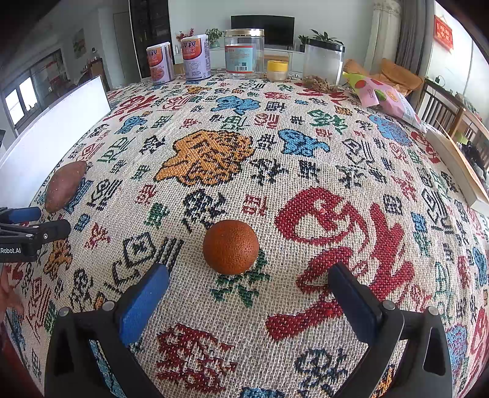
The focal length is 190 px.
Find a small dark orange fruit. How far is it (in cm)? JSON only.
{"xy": [229, 248], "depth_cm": 9.5}
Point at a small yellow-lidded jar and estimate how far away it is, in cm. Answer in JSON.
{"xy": [277, 69], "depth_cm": 31.0}
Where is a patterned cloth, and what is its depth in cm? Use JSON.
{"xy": [330, 180], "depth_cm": 15.1}
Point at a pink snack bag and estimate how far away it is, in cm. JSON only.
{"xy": [372, 91], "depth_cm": 24.4}
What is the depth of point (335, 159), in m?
0.173
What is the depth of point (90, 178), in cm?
16.5
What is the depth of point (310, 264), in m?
0.110
